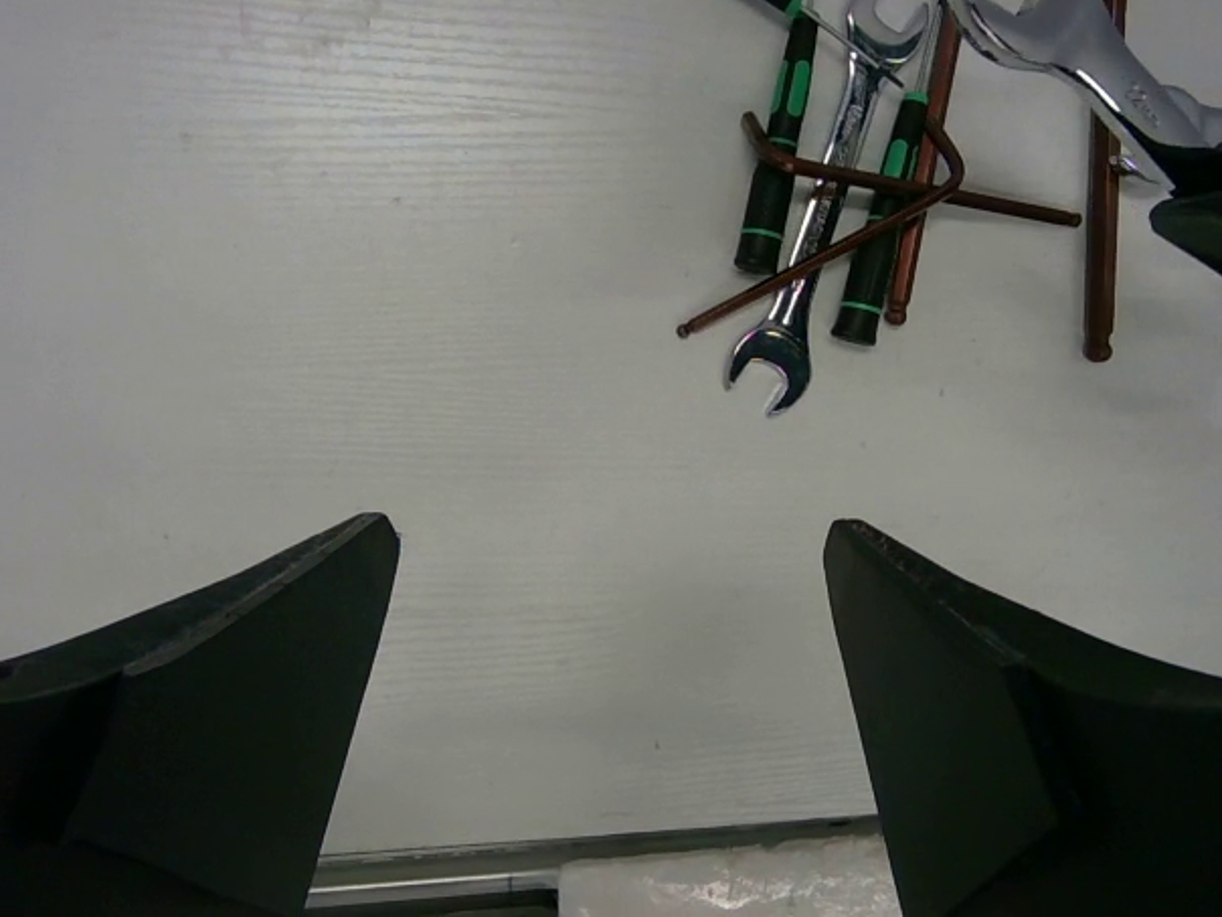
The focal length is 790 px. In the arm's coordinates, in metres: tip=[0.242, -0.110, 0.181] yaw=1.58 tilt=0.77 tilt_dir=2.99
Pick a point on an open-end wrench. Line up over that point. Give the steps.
Open-end wrench: pixel (1063, 35)
Going straight down, the gripper lands at: (563, 434)
Error right in the image ≈ 0.140 m
Error up in the image ≈ 0.125 m
Image right, in the arm's axes = (cos(yaw), sin(yaw)) = (cos(1.58), sin(1.58)) = (-0.009, 1.000)
Image up, in the arm's axes = (-sin(yaw), cos(yaw)) = (-1.000, -0.009)
Move = error right × image right + error up × image up = 0.140 × (-0.009, 1.000) + 0.125 × (-1.000, -0.009) = (-0.126, 0.139) m
Goal = tip + move = (0.242, -0.110) + (-0.126, 0.139) = (0.116, 0.029) m
Length of the move = √((-0.126)² + 0.139²) = 0.188 m
Lined up already (within 0.02 m)? 0.188 ≥ 0.02, so no
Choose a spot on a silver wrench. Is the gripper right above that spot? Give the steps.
Silver wrench: pixel (779, 341)
Going straight down, the gripper lands at: (563, 434)
Error right in the image ≈ 0.085 m
Error up in the image ≈ 0.036 m
Image right, in the arm's axes = (cos(yaw), sin(yaw)) = (cos(1.58), sin(1.58)) = (-0.009, 1.000)
Image up, in the arm's axes = (-sin(yaw), cos(yaw)) = (-1.000, -0.009)
Move = error right × image right + error up × image up = 0.085 × (-0.009, 1.000) + 0.036 × (-1.000, -0.009) = (-0.037, 0.085) m
Goal = tip + move = (0.242, -0.110) + (-0.037, 0.085) = (0.205, -0.025) m
Length of the move = √((-0.037)² + 0.085²) = 0.093 m
Lined up (within 0.02 m)? 0.093 ≥ 0.02, so no
